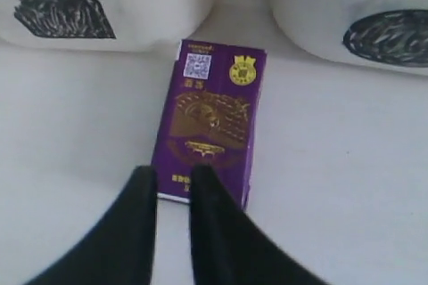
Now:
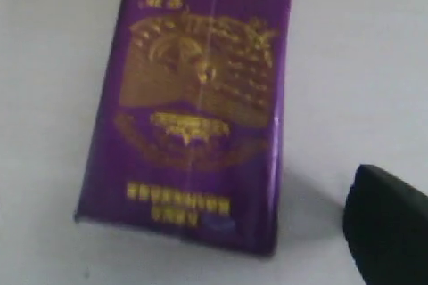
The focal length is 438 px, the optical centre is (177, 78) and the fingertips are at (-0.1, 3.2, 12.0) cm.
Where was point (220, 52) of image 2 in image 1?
[222, 112]
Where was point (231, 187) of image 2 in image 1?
[225, 177]
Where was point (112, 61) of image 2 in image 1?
[165, 113]
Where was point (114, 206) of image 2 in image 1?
[166, 185]
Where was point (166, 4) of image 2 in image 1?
[194, 86]
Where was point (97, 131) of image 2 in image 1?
[157, 148]
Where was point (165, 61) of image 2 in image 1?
[193, 115]
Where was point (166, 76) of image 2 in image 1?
[193, 123]
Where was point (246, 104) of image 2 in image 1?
[234, 139]
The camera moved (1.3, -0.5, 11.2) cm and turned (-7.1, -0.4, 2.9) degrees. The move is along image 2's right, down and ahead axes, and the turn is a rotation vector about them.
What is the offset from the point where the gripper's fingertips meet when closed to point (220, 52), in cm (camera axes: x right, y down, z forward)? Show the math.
Same point in image 1: (222, 112)
Lens distortion: small
Without the rotation = (222, 112) rotated by (7.1, 0.4, -2.9) degrees = (225, 55)
Disparity in x = 225 − 220 = 5 px, too small to triangulate
Depth by eye ≈ 11.2 cm
Right of the camera = (x − centre x) × depth ÷ focal length = (220 − 177) × 11.2 ÷ 438 = 1.1 cm
Down from the camera = (y − centre y) × depth ÷ focal length = (52 − 78) × 11.2 ÷ 438 = -0.7 cm
From the fingertips = (right, down, depth) − fingertips = (1.1, -0.7, 11.2) − (-0.1, 3.2, 12.0) = (1.2, -3.9, -0.8) cm
Between the fingers? no
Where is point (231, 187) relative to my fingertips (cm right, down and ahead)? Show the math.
Same point in image 1: (225, 177)
Lens distortion: small
Without the rotation = (225, 177) rotated by (7.1, 0.4, -2.9) degrees = (231, 119)
Disparity in y = 119 − 187 = -68 px
Pixels from centre = 119 − 78 = 41 px
Depth = (focal length × move down − pixels from centre × move ahead) ÷ disparity = (438 × (-0.5) − 41 × 11.2) ÷ (-68) = (-219 − 459.2) ÷ (-68) = -678.2 ÷ (-68) = 10.0 cm
Right of the camera = (x − centre x) × depth ÷ focal length = (231 − 177) × 10.0 ÷ 438 = 1.2 cm
Down from the camera = (y − centre y) × depth ÷ focal length = (187 − 78) × 10.0 ÷ 438 = 2.5 cm
From the fingertips = (right, down, depth) − fingertips = (1.2, 2.5, 10.0) − (-0.1, 3.2, 12.0) = (1.3, -0.7, -2.0) cm
Between the fingers? maybe
